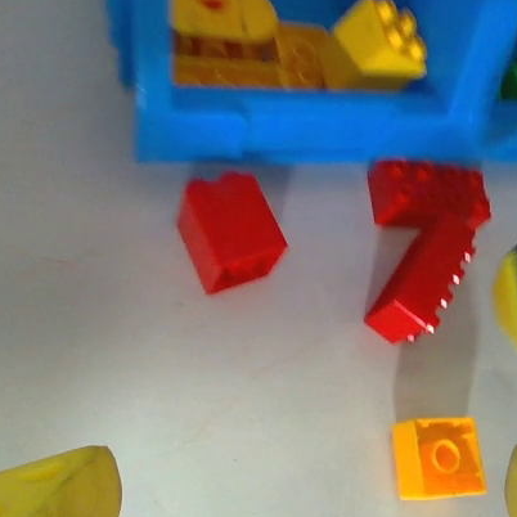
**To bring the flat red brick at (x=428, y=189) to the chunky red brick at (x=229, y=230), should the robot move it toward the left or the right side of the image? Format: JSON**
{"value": "left"}

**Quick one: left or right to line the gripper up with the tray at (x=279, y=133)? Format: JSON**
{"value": "left"}

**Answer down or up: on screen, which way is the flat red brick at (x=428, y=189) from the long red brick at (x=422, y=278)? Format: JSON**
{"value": "up"}

